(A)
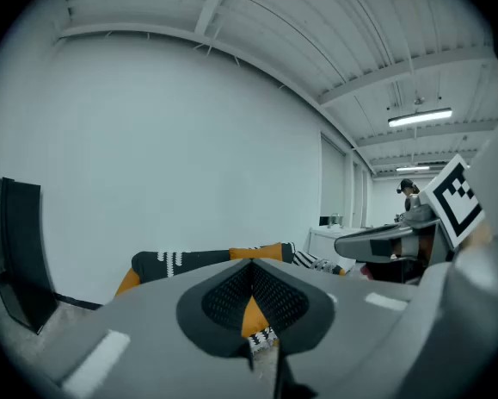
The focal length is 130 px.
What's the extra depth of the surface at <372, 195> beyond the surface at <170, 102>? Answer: About 343.2 cm
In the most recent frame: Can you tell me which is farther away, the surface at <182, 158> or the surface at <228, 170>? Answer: The surface at <228, 170>
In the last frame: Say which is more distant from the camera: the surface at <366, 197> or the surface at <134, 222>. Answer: The surface at <366, 197>
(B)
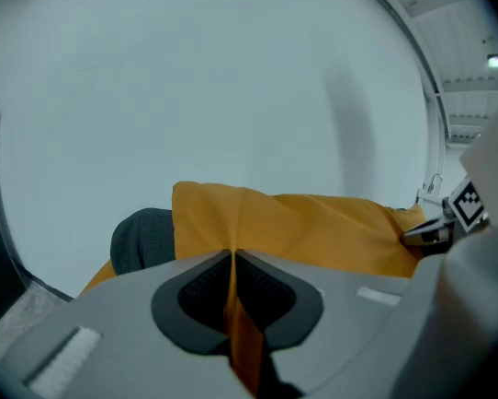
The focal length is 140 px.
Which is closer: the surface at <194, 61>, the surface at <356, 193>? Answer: The surface at <194, 61>
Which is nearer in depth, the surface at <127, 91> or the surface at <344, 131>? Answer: The surface at <127, 91>
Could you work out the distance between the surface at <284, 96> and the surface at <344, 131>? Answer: About 23.8 cm
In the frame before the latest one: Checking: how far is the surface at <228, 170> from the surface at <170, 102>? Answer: About 78.3 cm
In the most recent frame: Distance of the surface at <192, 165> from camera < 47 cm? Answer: Yes
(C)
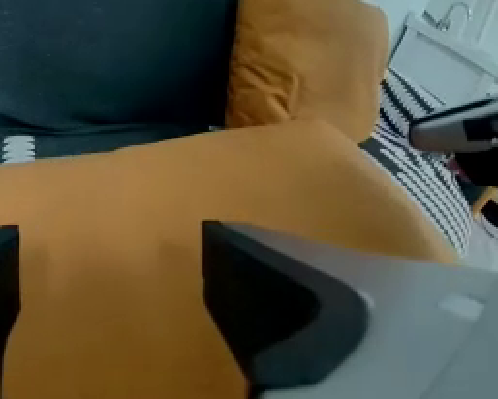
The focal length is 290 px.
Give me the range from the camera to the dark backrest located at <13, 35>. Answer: About 24.5 cm
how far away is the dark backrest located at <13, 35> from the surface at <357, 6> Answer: About 62.8 cm
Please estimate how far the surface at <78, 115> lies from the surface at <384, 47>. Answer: About 69.1 cm
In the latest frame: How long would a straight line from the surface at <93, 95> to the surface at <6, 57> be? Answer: About 14.8 cm
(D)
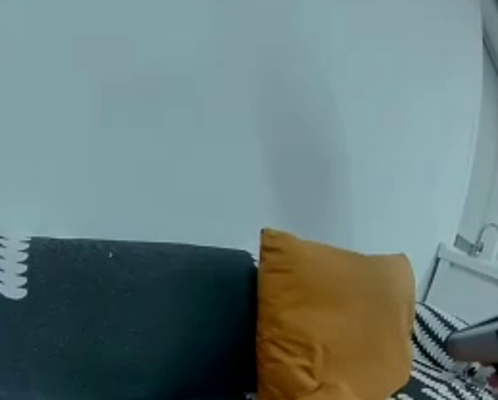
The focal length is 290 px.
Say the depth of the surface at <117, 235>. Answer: About 47.6 cm
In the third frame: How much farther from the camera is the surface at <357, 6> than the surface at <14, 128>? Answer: About 20.2 cm
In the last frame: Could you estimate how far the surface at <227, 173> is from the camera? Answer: About 60.9 cm
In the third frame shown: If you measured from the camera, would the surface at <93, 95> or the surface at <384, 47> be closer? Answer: The surface at <93, 95>
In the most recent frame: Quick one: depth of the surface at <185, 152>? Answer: About 55.1 cm
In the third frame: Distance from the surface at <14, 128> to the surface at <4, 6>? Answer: About 18.7 cm
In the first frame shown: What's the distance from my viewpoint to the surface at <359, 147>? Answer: About 273.0 cm
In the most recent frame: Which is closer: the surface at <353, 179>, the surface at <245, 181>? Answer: The surface at <245, 181>
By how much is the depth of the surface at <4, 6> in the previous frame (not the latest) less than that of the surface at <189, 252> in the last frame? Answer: 29.6 cm
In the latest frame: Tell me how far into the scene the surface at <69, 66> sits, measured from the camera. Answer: About 42.8 cm
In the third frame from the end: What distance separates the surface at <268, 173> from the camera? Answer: About 33.0 cm
